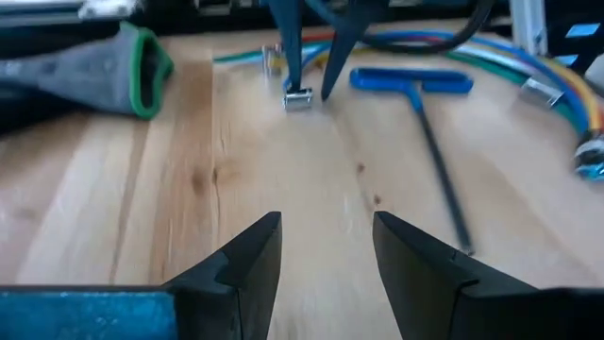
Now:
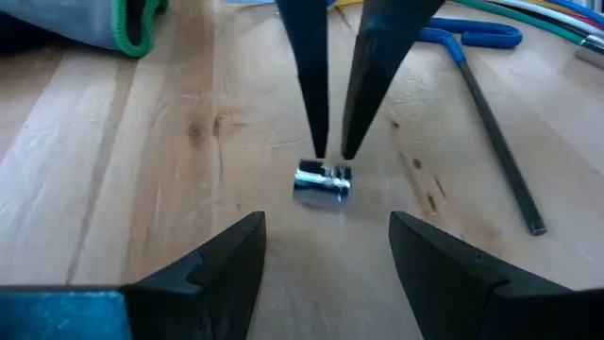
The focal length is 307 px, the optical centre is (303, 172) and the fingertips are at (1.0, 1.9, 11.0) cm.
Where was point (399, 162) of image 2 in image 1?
[362, 201]
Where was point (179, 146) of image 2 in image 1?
[186, 193]
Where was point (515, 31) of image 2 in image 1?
[466, 78]
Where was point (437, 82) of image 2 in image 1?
[399, 127]
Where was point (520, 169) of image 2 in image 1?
[460, 198]
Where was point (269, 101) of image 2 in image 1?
[259, 151]
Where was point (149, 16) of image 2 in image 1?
[159, 81]
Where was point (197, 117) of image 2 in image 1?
[200, 168]
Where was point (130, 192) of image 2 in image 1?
[149, 232]
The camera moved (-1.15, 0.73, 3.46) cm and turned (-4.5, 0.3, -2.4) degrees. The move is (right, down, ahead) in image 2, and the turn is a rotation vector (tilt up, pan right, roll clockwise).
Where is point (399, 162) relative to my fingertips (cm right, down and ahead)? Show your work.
Match in image 1: (362, 201)
Lens distortion: small
Corrected for the turn = (362, 201) rotated by (4.5, -0.3, 2.4) degrees = (359, 179)
Parallax in x = 359 - 399 = -40 px
Pixels from centre = 359 - 303 = 56 px
Depth = (focal length * move right - pixels from centre * move ahead) / parallax = (307 * (-1.15) - 56 * 3.46) / (-40) = (-353.05 - 193.76) / (-40) = -546.81 / (-40) = 13.7 cm
Right of the camera = (x - centre x) * depth / focal length = (399 - 303) * 13.7 / 307 = 4.3 cm
Down from the camera = (y - centre y) * depth / focal length = (162 - 172) * 13.7 / 307 = -0.4 cm
Offset = (right, down, depth) - fingertips = (4.3, -0.4, 13.7) - (1.0, 1.9, 11.0) = (3.3, -2.3, 2.7) cm
Between the fingers? no
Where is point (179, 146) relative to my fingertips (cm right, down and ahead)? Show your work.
Match in image 1: (186, 193)
Lens distortion: small
Corrected for the turn = (186, 193) rotated by (4.5, -0.3, 2.4) degrees = (184, 164)
Parallax in y = 164 - 146 = 18 px
Pixels from centre = 164 - 172 = -8 px
Depth = (focal length * move down - pixels from centre * move ahead) / parallax = (307 * 0.73 - (-8) * 3.46) / 18 = (224.11 - (-27.68)) / 18 = 251.79 / 18 = 14.0 cm
Right of the camera = (x - centre x) * depth / focal length = (179 - 303) * 14.0 / 307 = -5.7 cm
Down from the camera = (y - centre y) * depth / focal length = (146 - 172) * 14.0 / 307 = -1.2 cm
Offset = (right, down, depth) - fingertips = (-5.7, -1.2, 14.0) - (1.0, 1.9, 11.0) = (-6.7, -3.1, 3.0) cm
Between the fingers? no
